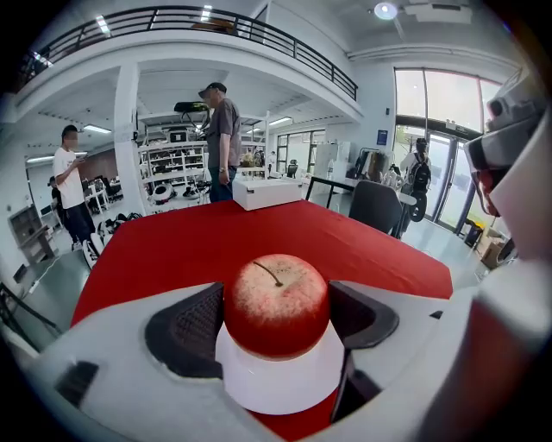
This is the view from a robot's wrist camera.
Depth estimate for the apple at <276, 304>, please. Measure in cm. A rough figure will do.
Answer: 6 cm
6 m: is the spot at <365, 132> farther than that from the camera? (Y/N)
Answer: N
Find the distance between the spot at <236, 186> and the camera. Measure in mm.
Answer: 442 mm
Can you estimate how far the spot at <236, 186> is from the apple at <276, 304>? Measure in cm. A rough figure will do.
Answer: 43 cm
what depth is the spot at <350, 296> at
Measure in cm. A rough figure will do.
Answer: 6 cm
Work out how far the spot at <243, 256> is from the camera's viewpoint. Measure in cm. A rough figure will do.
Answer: 23 cm
